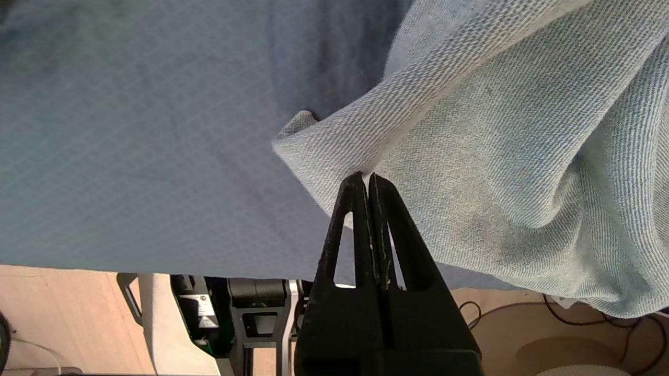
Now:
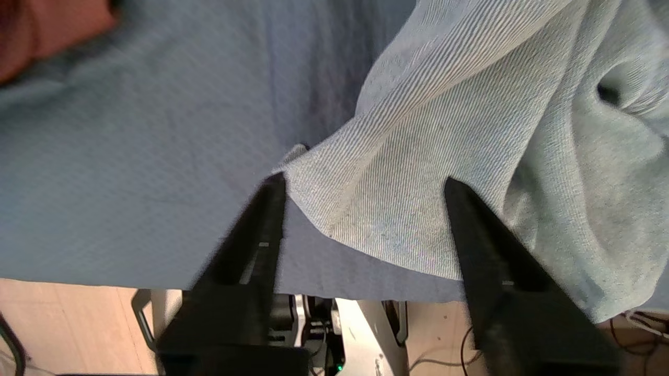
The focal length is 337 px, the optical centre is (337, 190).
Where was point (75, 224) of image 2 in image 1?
[34, 202]
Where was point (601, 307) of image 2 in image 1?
[642, 303]
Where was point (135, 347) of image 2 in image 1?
[124, 320]
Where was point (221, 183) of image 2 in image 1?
[209, 156]
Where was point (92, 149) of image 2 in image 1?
[48, 112]
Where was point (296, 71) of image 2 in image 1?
[301, 17]
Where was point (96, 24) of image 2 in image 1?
out of view
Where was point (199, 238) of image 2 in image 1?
[184, 220]
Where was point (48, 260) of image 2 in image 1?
[6, 244]
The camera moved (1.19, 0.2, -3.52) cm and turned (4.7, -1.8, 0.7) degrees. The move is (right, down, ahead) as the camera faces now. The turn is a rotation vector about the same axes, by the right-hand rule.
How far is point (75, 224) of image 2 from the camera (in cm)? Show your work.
Same point in image 1: (34, 202)
Lens distortion: small
Without the rotation = (34, 202) rotated by (-4.7, 1.8, -0.7) degrees = (51, 233)
Parallax in x = 51 - 75 = -24 px
Pixels from centre = 51 - 337 = -286 px
Depth = (focal length × move right - pixels from centre × move ahead) / parallax = (337 × 1.19 - (-286) × (-3.52)) / (-24) = (401.03 - 1006.72) / (-24) = -605.69 / (-24) = 25.2 cm
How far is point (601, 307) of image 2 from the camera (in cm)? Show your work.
Same point in image 1: (642, 303)
Lens distortion: small
Without the rotation = (642, 303) rotated by (-4.7, 1.8, -0.7) degrees = (674, 335)
Parallax in x = 674 - 601 = 73 px
Pixels from centre = 674 - 337 = 337 px
Depth = (focal length × move right - pixels from centre × move ahead) / parallax = (337 × 1.19 - 337 × (-3.52)) / 73 = (401.03 - (-1186.24)) / 73 = 1587.27 / 73 = 21.7 cm
